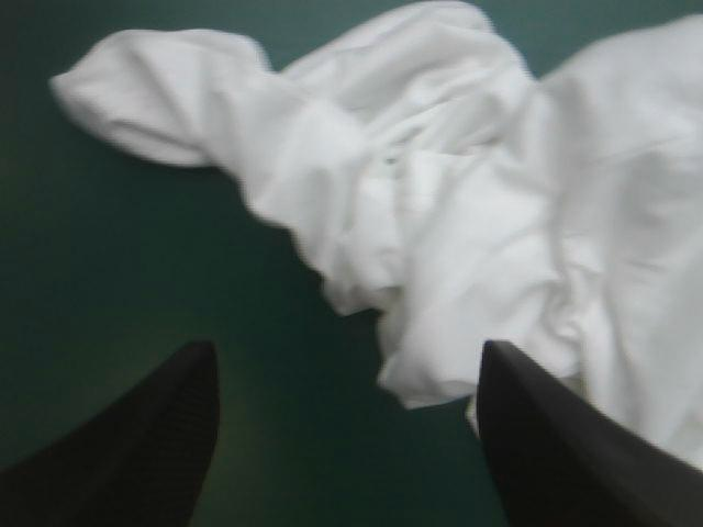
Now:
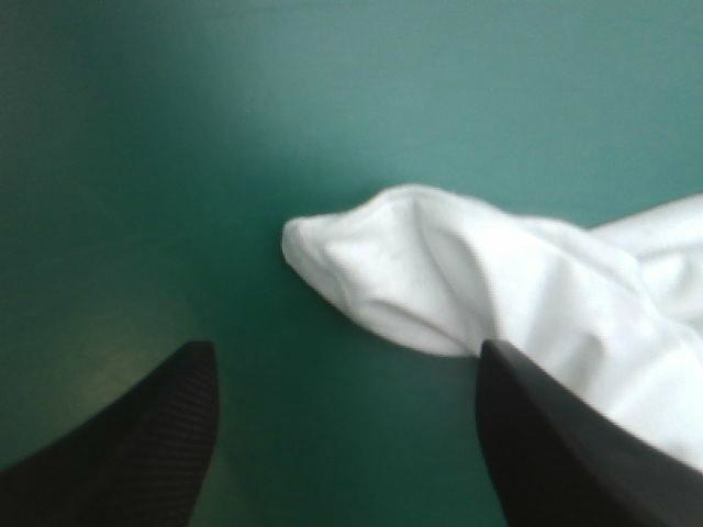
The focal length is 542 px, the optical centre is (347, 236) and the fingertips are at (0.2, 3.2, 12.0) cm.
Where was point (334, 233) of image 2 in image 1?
[74, 76]
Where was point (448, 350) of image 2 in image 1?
[191, 159]
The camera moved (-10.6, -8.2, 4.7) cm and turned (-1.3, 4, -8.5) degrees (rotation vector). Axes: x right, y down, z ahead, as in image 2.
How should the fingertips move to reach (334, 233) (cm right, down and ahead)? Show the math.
Same point in image 1: (74, 76)
Lens distortion: small
Corrected for the turn = (74, 76) rotated by (1.3, -4, 8.5) degrees = (52, 13)
Shift in x = 52 - 334 = -282 px
Pixels from centre = 52 - 347 = -295 px
Depth = (focal length × move right - pixels from centre × move ahead) / shift = (542 × (-10.6) - (-295) × 4.7) / (-282) = (-5745.2 - (-1386.5)) / (-282) = -4358.7 / (-282) = 15.5 cm
Right of the camera = (x - centre x) × depth / focal length = (334 - 347) × 15.5 / 542 = -0.4 cm
Down from the camera = (y - centre y) × depth / focal length = (233 - 236) × 15.5 / 542 = -0.1 cm
From the fingertips = (right, down, depth) - fingertips = (-0.4, -0.1, 15.5) - (0.2, 3.2, 12.0) = (-0.6, -3.3, 3.5) cm
Between the fingers? no
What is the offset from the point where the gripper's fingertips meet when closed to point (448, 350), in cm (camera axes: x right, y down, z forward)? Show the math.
Same point in image 1: (191, 159)
Lens distortion: small
Corrected for the turn = (191, 159) rotated by (1.3, -4, 8.5) degrees = (163, 119)
Shift in x = 163 - 448 = -285 px
Pixels from centre = 163 - 347 = -184 px
Depth = (focal length × move right - pixels from centre × move ahead) / shift = (542 × (-10.6) - (-184) × 4.7) / (-285) = (-5745.2 - (-864.8)) / (-285) = -4880.4 / (-285) = 17.1 cm
Right of the camera = (x - centre x) × depth / focal length = (448 - 347) × 17.1 / 542 = 3.2 cm
Down from the camera = (y - centre y) × depth / focal length = (350 - 236) × 17.1 / 542 = 3.6 cm
From the fingertips = (right, down, depth) - fingertips = (3.2, 3.6, 17.1) - (0.2, 3.2, 12.0) = (3.0, 0.4, 5.1) cm
Between the fingers? no
